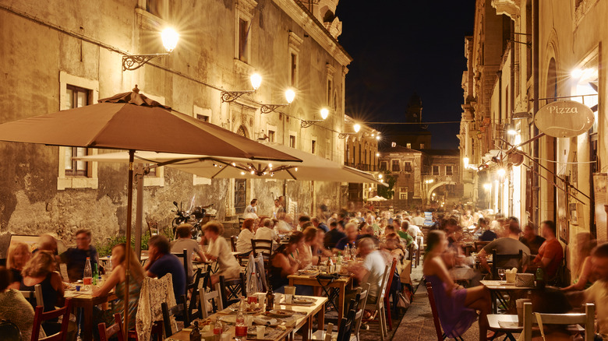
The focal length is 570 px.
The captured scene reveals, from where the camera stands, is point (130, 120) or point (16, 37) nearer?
point (130, 120)

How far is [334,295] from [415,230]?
7.82 metres

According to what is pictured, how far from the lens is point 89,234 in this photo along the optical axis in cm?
806

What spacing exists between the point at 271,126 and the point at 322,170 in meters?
12.9

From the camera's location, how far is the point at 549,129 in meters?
8.55

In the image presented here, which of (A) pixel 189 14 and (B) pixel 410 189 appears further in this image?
(B) pixel 410 189

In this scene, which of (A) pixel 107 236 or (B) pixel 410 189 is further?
(B) pixel 410 189

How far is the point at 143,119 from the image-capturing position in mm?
4066

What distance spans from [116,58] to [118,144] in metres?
9.76

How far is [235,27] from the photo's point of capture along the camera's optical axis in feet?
63.8

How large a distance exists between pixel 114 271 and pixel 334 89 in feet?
94.4

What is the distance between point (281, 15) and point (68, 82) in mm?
14737

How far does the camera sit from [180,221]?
587 inches

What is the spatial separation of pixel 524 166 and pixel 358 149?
34.2 meters

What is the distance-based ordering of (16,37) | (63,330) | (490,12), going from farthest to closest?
(490,12)
(16,37)
(63,330)

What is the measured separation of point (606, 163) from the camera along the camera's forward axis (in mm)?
7773

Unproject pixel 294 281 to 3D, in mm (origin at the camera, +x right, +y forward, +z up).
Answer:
(-146, 8500, -1669)

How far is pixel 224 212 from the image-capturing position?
18.7 meters

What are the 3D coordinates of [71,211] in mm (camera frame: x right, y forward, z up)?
(-4653, 11312, -818)

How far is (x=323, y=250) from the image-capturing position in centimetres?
1066

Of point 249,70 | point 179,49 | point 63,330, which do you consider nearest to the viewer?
point 63,330

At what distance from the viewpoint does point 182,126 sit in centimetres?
416

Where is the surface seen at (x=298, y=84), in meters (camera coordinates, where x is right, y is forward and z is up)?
(-0.24, 27.19, 4.14)
